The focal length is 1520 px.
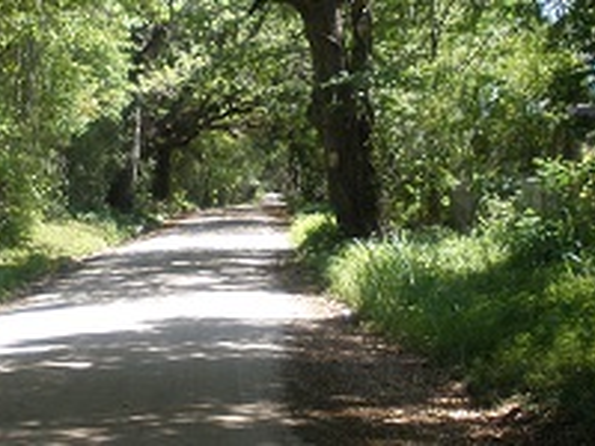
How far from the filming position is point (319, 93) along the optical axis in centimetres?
2676

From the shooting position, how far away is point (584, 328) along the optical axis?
11.3m

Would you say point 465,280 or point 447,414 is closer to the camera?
point 447,414

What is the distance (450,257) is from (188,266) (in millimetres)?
10622

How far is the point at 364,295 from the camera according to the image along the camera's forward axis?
18183 mm

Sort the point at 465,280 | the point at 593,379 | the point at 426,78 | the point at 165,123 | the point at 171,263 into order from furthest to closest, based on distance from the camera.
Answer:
the point at 165,123, the point at 171,263, the point at 426,78, the point at 465,280, the point at 593,379

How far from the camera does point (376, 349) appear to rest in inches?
582

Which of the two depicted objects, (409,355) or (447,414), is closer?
(447,414)

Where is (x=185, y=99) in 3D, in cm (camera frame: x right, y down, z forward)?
(-381, -421, 5165)

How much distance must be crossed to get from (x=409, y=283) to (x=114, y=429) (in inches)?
319

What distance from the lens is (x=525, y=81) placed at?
1816 cm

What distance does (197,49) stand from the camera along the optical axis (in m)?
39.4

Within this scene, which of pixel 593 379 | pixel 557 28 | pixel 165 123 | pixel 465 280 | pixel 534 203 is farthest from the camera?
pixel 165 123

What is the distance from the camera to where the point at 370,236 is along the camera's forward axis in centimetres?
2628

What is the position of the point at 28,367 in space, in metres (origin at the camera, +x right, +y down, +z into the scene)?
(-2.30, 1.24, 12.83)

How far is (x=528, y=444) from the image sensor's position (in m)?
9.24

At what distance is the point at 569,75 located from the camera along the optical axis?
12963 mm

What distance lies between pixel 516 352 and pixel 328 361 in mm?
2465

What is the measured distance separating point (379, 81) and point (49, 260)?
8341 millimetres

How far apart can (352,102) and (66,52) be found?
961 centimetres

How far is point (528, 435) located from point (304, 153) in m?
48.4

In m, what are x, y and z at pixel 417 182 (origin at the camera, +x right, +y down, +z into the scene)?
(2.07, -0.69, 26.48)
